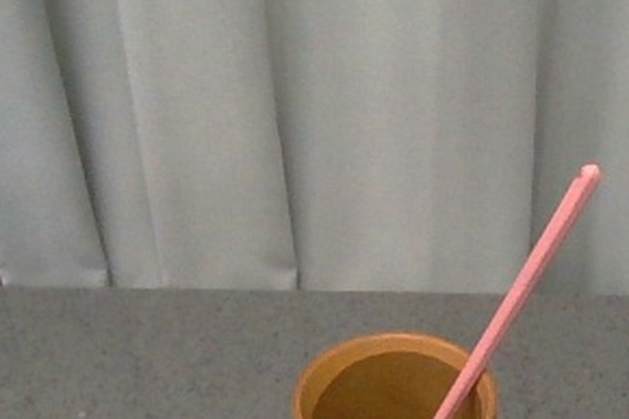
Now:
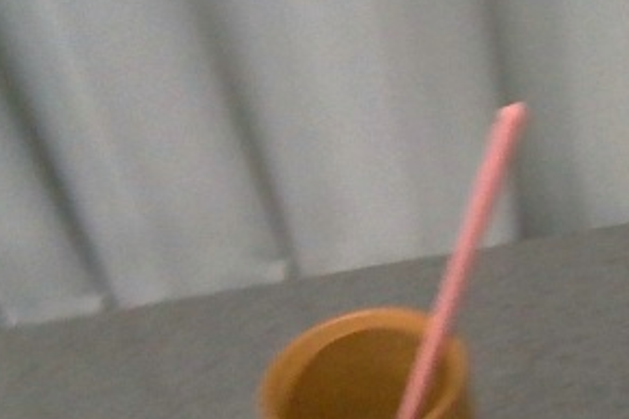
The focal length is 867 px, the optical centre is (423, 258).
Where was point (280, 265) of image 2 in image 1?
[289, 274]
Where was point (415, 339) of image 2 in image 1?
[451, 370]
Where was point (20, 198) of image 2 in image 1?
[48, 160]
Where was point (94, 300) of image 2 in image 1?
[97, 274]
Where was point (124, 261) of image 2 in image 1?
[135, 241]
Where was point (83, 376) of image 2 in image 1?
[76, 347]
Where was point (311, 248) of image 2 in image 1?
[322, 262]
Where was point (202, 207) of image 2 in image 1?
[226, 202]
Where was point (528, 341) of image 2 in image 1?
[526, 391]
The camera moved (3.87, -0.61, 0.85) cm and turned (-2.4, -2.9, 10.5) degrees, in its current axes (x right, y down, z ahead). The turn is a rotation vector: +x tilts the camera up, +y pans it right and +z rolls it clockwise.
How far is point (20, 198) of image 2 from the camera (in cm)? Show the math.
Match in image 1: (48, 160)
Lens distortion: small
Without the rotation = (48, 160) rotated by (2.4, 2.9, -10.5) degrees = (83, 191)
Disparity in x = 83 - 20 = 63 px
Pixels from centre = 83 - 423 = -340 px
Depth = (focal length * move right - pixels from centre * move ahead) / disparity = (867 * 3.87 - (-340) * 0.85) / 63 = (3355.29 - (-289)) / 63 = 3644.29 / 63 = 57.8 cm
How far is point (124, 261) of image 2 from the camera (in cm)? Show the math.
Match in image 1: (135, 241)
Lens distortion: small
Without the rotation = (135, 241) rotated by (2.4, 2.9, -10.5) degrees = (181, 253)
Disparity in x = 181 - 124 = 57 px
Pixels from centre = 181 - 423 = -242 px
Depth = (focal length * move right - pixels from centre * move ahead) / disparity = (867 * 3.87 - (-242) * 0.85) / 57 = (3355.29 - (-205.7)) / 57 = 3560.99 / 57 = 62.5 cm
